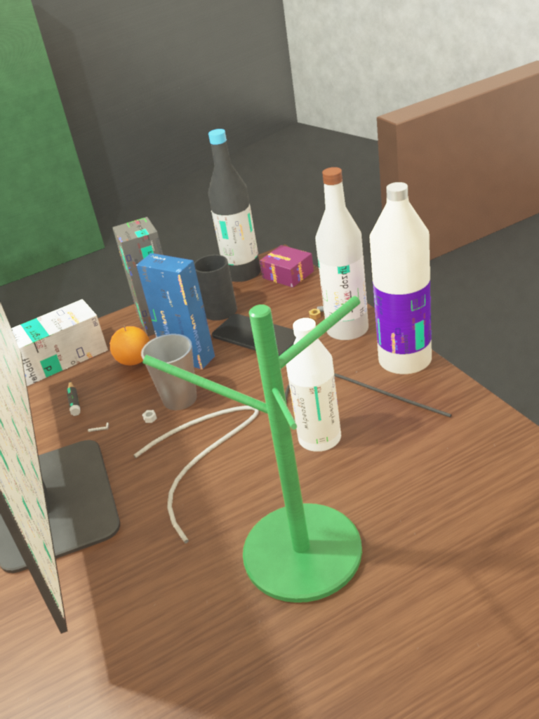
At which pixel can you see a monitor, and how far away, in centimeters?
[64, 486], 116.8 centimeters

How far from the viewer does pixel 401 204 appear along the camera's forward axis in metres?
1.135

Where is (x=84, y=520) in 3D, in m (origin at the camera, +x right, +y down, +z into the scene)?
(-0.262, 0.228, 1.106)

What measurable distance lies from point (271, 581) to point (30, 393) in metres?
0.632

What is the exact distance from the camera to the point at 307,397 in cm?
110.6

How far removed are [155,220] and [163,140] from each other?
501 mm

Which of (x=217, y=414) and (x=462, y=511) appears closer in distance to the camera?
(x=462, y=511)

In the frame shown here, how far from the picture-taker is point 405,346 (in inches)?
49.22

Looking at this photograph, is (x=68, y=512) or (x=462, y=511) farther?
(x=68, y=512)

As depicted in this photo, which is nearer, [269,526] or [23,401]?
[269,526]

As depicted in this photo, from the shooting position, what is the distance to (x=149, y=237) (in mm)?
1377

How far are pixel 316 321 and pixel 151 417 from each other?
1.195ft

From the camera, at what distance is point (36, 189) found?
3.442 meters

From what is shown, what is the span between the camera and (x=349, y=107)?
4358 mm

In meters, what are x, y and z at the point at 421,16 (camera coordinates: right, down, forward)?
(0.723, -1.632, 3.723)

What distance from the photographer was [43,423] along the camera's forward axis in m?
1.314

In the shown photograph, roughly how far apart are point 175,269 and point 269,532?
466 mm

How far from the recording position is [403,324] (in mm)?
1225
